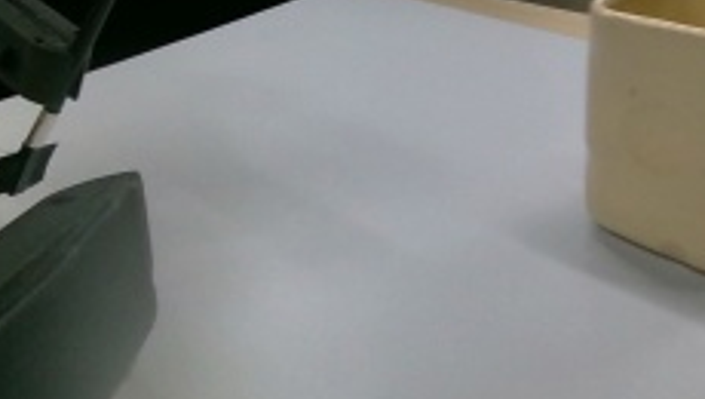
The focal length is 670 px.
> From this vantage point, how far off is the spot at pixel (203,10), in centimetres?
107.9
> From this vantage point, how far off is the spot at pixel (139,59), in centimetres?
59.0
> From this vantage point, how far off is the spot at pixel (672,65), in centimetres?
23.1
